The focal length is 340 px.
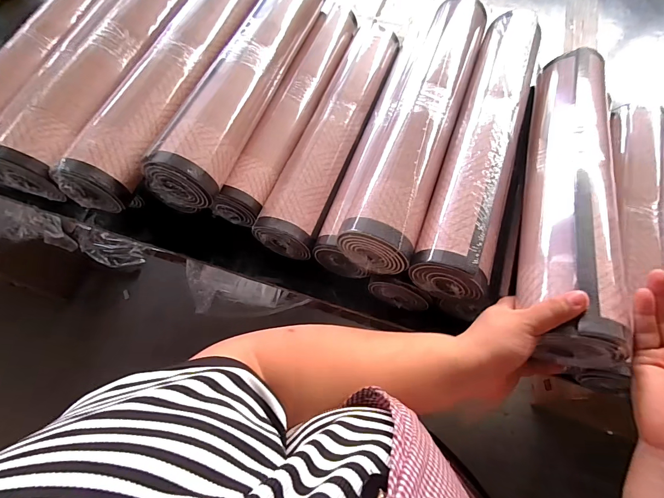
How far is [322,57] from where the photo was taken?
655mm

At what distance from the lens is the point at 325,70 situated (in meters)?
0.642

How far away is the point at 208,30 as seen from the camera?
0.558m

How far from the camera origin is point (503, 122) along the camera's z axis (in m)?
0.481

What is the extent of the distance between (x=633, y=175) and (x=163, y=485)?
703 mm

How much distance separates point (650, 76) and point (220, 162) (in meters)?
0.934

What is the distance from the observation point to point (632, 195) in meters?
0.520

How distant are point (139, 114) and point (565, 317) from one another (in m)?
0.544

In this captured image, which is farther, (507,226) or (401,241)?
(507,226)

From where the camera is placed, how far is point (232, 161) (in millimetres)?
486

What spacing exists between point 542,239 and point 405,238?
0.515ft

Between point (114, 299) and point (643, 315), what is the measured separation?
5.663 feet

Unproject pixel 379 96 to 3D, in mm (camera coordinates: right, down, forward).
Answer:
(85, -272, 612)

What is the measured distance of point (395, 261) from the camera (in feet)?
1.338

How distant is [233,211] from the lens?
52.2 cm

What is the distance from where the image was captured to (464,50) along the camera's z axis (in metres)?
0.566

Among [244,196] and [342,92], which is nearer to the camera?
[244,196]

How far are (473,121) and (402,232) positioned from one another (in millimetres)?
224

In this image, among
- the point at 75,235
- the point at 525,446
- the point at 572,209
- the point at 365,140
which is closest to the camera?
the point at 572,209

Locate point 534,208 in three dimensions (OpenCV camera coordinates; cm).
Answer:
(25.1, -5.0, 42.6)

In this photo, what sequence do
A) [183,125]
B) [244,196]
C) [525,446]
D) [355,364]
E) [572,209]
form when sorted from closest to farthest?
[355,364]
[572,209]
[183,125]
[244,196]
[525,446]

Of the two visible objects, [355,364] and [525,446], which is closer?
[355,364]

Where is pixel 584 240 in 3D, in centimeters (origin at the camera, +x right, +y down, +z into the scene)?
(25.7, -0.9, 34.9)
